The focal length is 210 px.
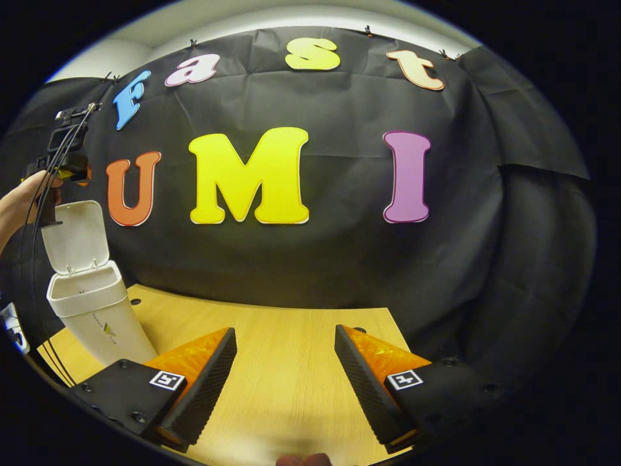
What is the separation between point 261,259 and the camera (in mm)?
607

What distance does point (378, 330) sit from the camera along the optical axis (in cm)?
58.8

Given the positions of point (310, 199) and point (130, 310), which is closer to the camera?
point (130, 310)

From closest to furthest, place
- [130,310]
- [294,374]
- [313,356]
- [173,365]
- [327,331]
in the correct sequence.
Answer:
[173,365]
[130,310]
[294,374]
[313,356]
[327,331]

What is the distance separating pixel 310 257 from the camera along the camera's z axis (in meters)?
0.608

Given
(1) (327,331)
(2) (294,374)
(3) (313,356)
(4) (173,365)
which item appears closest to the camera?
(4) (173,365)

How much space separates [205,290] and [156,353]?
342 mm

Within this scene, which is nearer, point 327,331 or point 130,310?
point 130,310

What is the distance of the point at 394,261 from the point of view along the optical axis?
2.028 feet

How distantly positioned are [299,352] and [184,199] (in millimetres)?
626

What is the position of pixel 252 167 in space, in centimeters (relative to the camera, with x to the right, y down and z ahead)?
(-15.7, -20.9, 53.3)

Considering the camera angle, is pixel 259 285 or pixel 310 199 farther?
pixel 259 285

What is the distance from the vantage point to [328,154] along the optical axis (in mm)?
528

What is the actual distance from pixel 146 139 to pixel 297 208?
2.062ft

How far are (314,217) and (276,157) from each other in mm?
217

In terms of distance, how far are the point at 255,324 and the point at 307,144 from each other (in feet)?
2.105

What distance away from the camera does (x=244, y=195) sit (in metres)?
0.551

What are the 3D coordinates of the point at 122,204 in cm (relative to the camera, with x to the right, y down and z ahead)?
(-71.6, -13.7, 54.1)

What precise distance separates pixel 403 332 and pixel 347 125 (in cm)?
88.8

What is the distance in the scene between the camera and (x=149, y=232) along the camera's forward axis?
1.871 feet

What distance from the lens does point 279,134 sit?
51.3 centimetres

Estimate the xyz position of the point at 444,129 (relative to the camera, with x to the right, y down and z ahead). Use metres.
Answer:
(0.465, -0.395, 0.505)

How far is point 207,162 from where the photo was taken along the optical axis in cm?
53.1
